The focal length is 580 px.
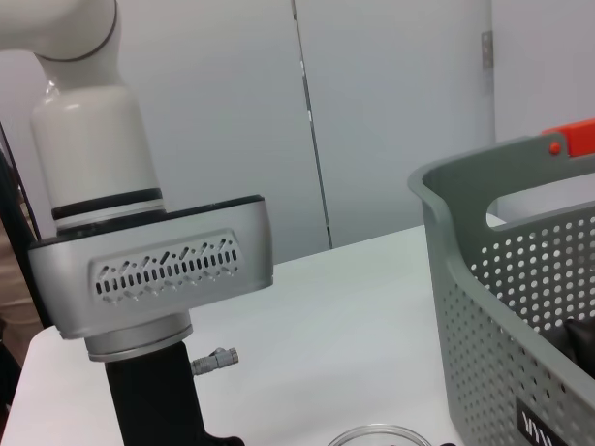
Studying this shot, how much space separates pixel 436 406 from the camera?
451mm

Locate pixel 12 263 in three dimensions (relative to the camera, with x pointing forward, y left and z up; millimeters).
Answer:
(1293, 621, -88)

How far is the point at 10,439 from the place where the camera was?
1.660 ft

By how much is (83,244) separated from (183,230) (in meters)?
0.046

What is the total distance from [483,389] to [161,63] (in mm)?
533

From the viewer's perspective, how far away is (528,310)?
17.82 inches

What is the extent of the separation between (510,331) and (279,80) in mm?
527

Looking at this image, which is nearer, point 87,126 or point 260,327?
point 87,126

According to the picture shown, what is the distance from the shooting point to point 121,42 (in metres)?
0.682

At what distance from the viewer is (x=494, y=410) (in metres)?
0.328

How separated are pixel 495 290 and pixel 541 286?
0.038 meters

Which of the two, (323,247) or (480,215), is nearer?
(480,215)

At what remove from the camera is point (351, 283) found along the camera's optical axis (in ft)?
2.120

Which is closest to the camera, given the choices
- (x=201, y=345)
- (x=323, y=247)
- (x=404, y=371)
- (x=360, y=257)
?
(x=404, y=371)

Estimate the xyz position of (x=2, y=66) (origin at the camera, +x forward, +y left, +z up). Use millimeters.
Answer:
(682, 338, 179)

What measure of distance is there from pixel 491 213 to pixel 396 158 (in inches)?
6.09

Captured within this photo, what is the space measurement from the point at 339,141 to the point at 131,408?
0.530 meters

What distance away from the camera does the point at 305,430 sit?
45.3 centimetres

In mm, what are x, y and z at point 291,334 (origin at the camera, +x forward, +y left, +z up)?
(576, 6, -109)

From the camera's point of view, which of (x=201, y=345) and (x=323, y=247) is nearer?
(x=201, y=345)

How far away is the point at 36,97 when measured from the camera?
27.45 inches

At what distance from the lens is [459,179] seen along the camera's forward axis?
39.4 centimetres

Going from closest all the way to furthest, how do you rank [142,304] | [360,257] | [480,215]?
[142,304] < [480,215] < [360,257]
